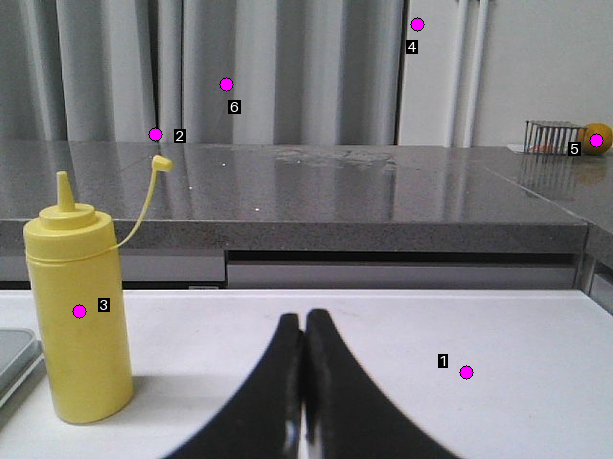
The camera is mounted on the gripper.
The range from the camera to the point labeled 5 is 104.3 cm.
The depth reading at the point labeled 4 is 111.1 cm.
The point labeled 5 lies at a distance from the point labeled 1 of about 83.0 cm.
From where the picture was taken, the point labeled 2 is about 117.1 cm away.
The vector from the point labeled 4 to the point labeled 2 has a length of 68.0 cm.
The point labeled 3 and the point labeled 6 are 94.3 cm apart.
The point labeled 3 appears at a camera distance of 33.1 cm.
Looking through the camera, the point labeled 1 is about 45.1 cm away.
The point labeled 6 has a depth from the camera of 118.4 cm.
